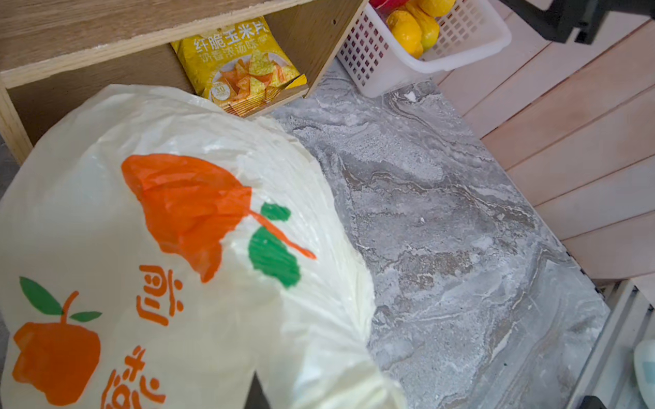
Pixel x=635, y=187 has a depth from the camera of 55.7 centimeters.
From where the picture was taken, pixel x=385, y=115 is about 50.9 centimeters away.
From the viewpoint of this photo, pixel x=196, y=32 is 20.3 centimeters away.
Of pixel x=319, y=74 and pixel x=519, y=34, the one with the larger depth is pixel x=519, y=34.
Along the camera's viewing axis, pixel x=437, y=68 is 41.7 centimeters out.
Pixel x=286, y=359 is at a depth of 8.7 centimeters.
